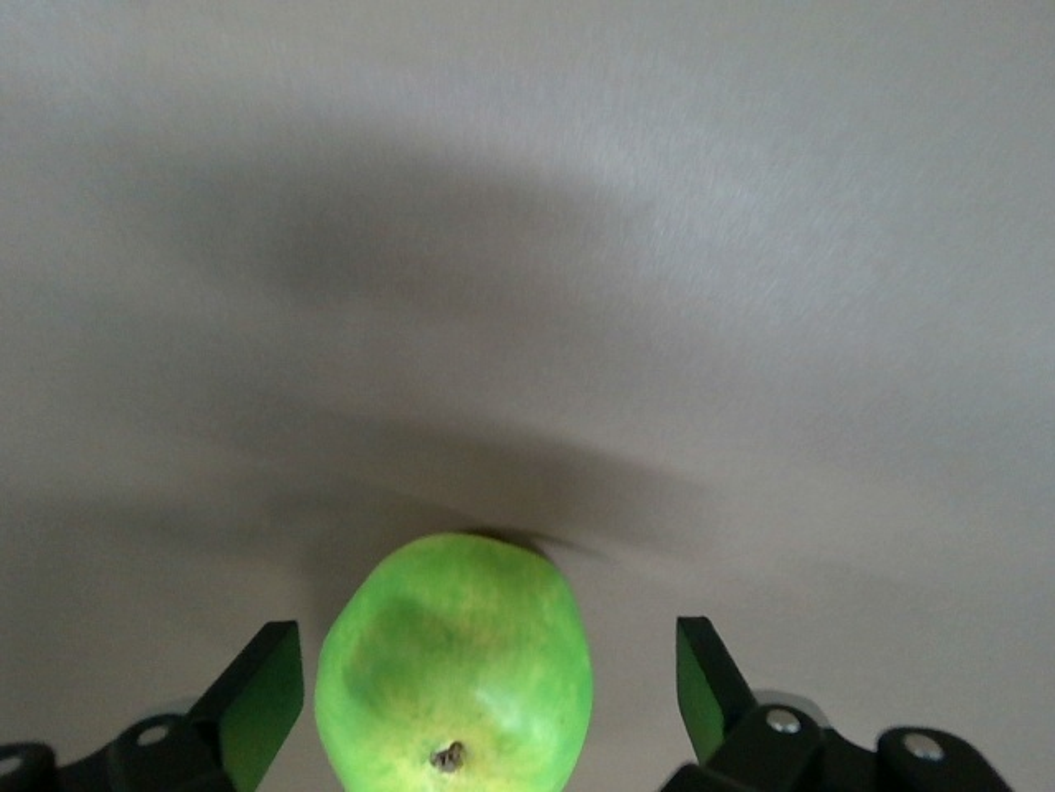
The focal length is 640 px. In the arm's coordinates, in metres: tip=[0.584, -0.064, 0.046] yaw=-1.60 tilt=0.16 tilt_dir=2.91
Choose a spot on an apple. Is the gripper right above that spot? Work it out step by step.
Apple: at (454, 669)
Spot straight below the gripper: (489, 630)
Gap right in the image ~ -0.008 m
Gap up in the image ~ -0.002 m
Image right, in the arm's axes = (cos(yaw), sin(yaw)) = (cos(-1.60), sin(-1.60)) = (-0.029, -1.000)
Image up, in the arm's axes = (-sin(yaw), cos(yaw)) = (1.000, -0.029)
Move = gap right * image right + gap up * image up = -0.008 * (-0.029, -1.000) + (-0.002) * (1.000, -0.029) = (-0.002, 0.008) m
Goal = tip + move = (0.584, -0.064) + (-0.002, 0.008) = (0.582, -0.056) m
Distance to move = sqrt((-0.002)**2 + 0.008**2) = 0.008 m
Lined up (within 0.02 m)? 0.008 < 0.02, so yes
